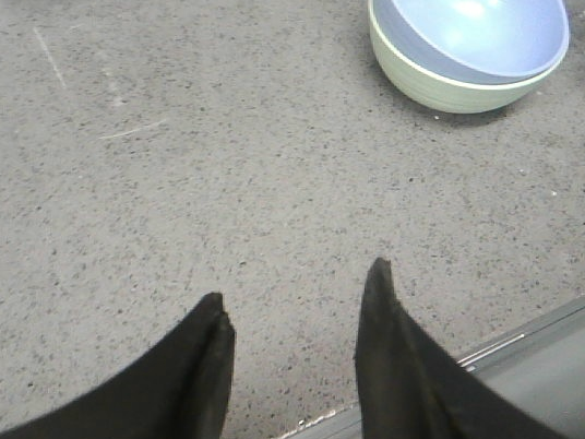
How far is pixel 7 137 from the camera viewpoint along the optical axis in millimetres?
354

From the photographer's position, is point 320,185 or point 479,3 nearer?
point 320,185

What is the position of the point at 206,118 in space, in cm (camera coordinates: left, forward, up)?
(5.9, 37.0, 6.9)

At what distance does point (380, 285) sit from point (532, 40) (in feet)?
1.051

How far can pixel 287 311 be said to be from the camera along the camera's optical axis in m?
0.307

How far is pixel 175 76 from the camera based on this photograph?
15.18 inches

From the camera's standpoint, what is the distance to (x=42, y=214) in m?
0.329

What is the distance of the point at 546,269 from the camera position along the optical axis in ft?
1.078

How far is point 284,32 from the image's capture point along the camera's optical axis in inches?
16.31

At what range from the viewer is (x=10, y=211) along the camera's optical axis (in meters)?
0.329

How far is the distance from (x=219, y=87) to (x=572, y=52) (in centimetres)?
27.7

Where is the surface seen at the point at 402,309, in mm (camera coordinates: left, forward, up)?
(-21, 104, -17)

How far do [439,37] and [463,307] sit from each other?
0.214 m

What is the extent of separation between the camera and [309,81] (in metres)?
0.392

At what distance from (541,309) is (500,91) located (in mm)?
135

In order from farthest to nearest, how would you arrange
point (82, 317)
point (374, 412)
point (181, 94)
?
1. point (181, 94)
2. point (82, 317)
3. point (374, 412)

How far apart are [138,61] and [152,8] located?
0.184 feet

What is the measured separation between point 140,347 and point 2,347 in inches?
2.78

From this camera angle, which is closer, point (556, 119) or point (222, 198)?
point (222, 198)

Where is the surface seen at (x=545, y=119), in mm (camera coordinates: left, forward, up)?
(-183, 386, 72)

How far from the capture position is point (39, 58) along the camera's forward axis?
0.387 meters

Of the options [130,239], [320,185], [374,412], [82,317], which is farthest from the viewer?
[320,185]

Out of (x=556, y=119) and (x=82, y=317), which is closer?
(x=82, y=317)
